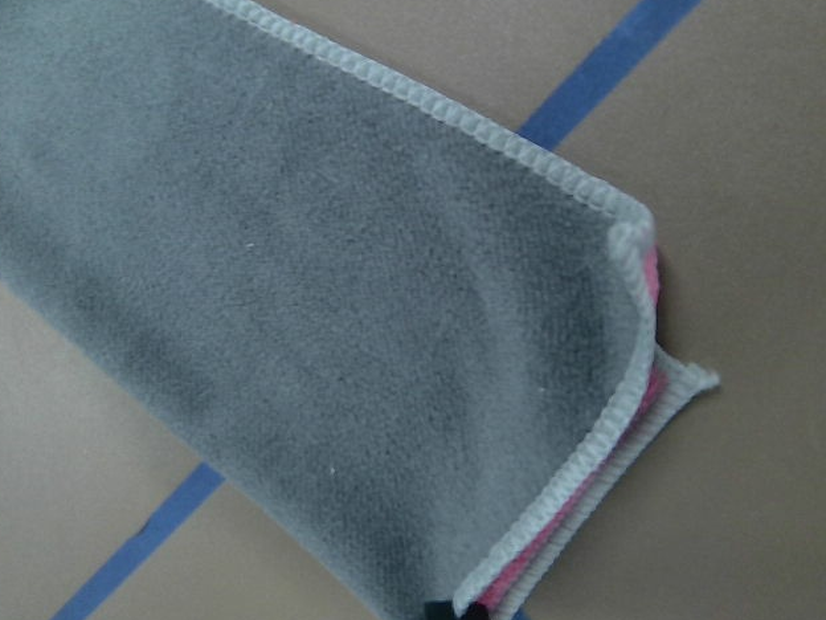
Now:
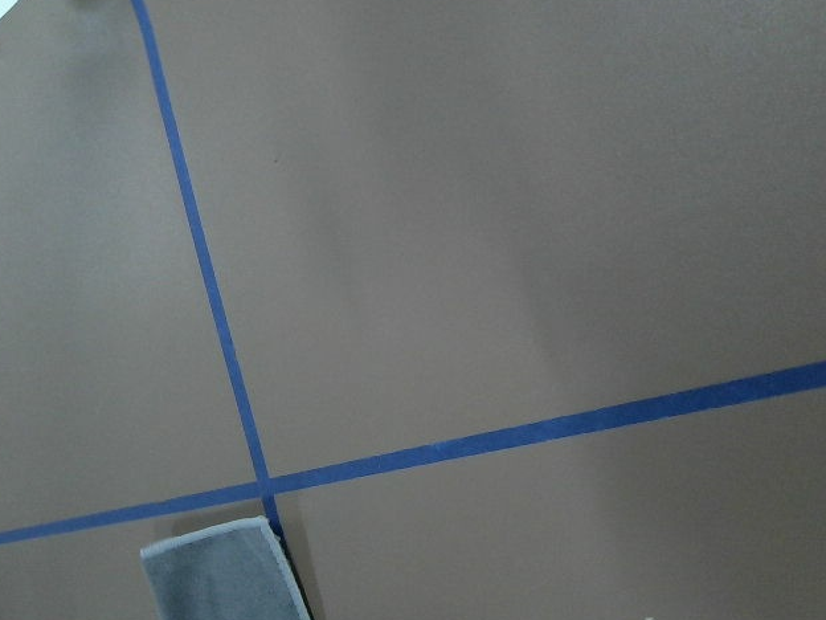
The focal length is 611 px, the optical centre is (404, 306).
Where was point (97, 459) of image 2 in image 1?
[9, 523]
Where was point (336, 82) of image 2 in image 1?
out of view
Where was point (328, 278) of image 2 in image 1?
out of view
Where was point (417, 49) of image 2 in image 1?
out of view
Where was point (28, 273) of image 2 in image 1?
out of view
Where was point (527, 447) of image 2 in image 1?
out of view
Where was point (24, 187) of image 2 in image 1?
out of view
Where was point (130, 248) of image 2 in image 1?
out of view
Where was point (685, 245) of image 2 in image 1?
out of view
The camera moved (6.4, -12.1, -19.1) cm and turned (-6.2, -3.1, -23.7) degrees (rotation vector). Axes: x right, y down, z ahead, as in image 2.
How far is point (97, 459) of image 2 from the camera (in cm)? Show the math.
In image 1: (9, 523)
Lens distortion: small
Without the rotation = (9, 523) rotated by (6.2, 3.1, 23.7) degrees = (22, 288)
Shift in y = 288 - 459 = -171 px
Pixels from centre = 288 - 306 = -18 px
Depth = (focal length * move down - pixels from centre * move ahead) / shift = (611 * (-12.1) - (-18) * (-19.1)) / (-171) = (-7393.1 - 343.8) / (-171) = -7736.9 / (-171) = 45.2 cm
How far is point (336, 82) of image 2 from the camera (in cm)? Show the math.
In image 1: out of view, so can't triangulate
Estimated depth ≈ 34.3 cm
